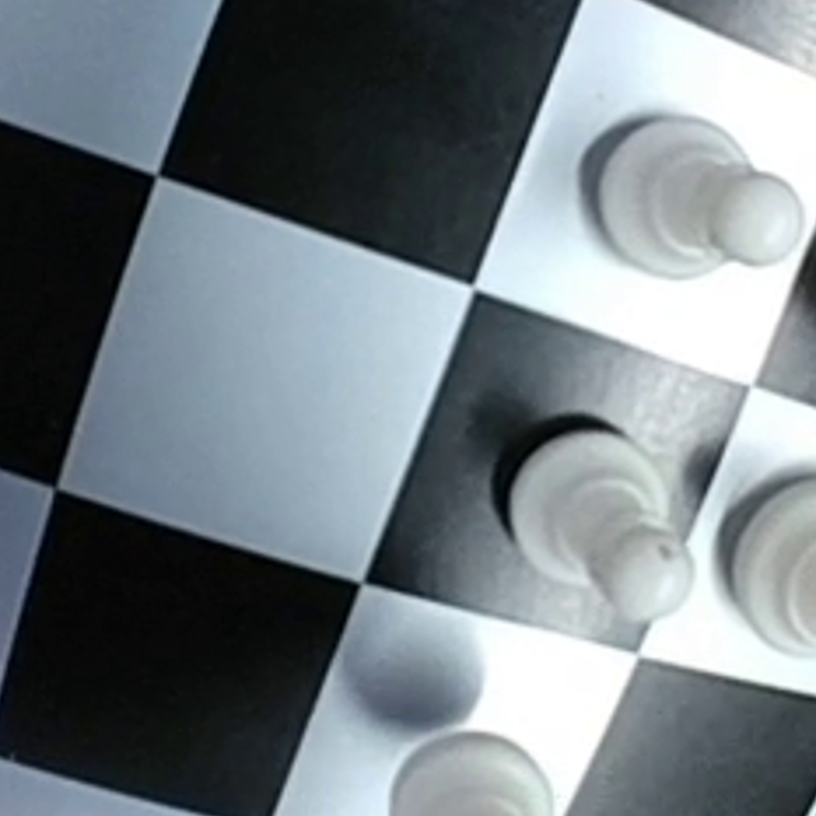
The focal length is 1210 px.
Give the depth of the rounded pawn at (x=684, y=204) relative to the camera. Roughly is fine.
0.11 metres

